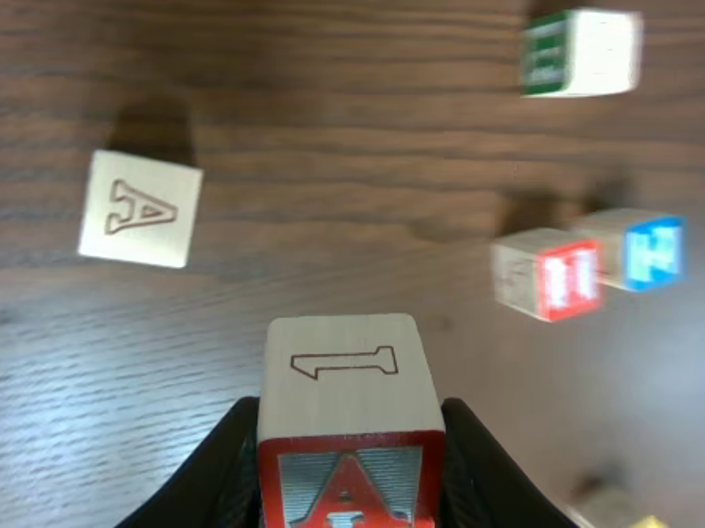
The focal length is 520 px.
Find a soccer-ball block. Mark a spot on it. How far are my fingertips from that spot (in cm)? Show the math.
Where the fingertips would meet: at (341, 426), depth: about 9.5 cm
Soccer-ball block: at (584, 43), depth: about 19.0 cm
Ahead = object depth - fingertip depth = 19.0 - 9.5 = 9.5 cm
Right of the fingertips: about 8.9 cm
Down from the fingertips: about -10.9 cm
Distance = sqrt(ahead^2 + right^2 + down^2) = sqrt(9.5^2 + 8.9^2 + (-10.9)^2) = 17.0 cm
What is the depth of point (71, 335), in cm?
17.5
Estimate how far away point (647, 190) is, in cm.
25.5
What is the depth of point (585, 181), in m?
0.240
